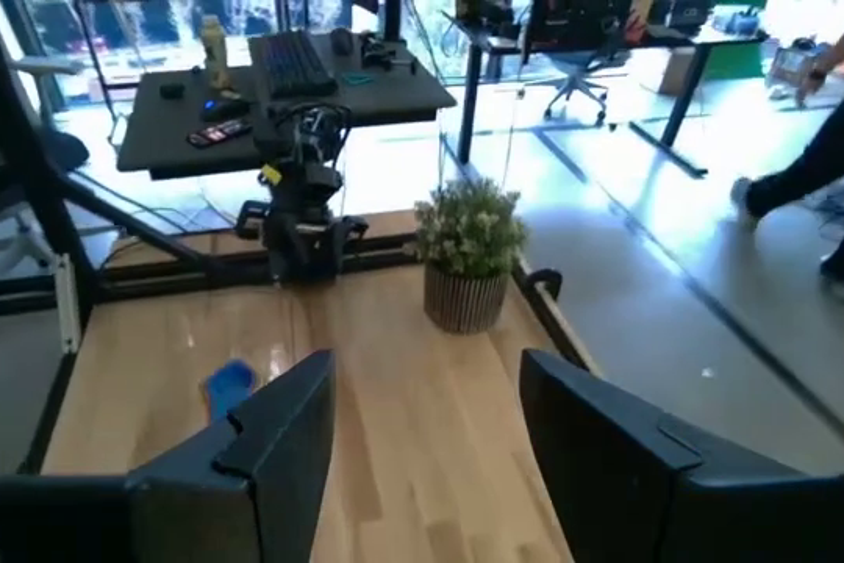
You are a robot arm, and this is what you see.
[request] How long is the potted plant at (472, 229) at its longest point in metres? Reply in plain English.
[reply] Around 0.241 meters, longest side.
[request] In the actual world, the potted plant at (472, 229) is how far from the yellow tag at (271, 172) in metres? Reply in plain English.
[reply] Best guess: 0.294 meters.
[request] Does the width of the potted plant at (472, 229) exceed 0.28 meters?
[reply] no
